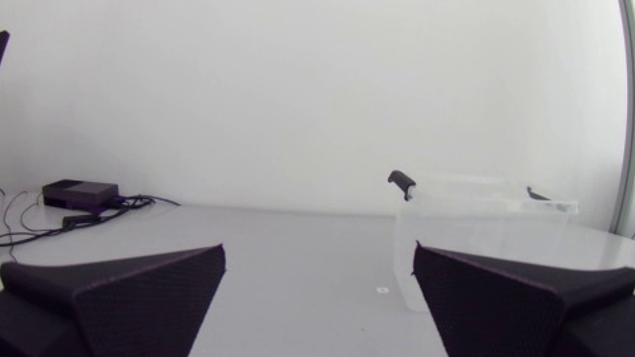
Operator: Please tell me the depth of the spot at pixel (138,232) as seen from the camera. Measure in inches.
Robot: 22.3 in
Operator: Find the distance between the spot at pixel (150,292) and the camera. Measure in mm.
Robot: 61 mm
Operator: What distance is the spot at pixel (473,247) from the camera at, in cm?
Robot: 34.8 cm
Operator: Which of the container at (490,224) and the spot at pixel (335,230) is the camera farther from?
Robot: The spot at pixel (335,230)
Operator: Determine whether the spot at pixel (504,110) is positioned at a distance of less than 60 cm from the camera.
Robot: No
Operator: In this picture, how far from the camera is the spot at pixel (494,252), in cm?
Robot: 34.9 cm
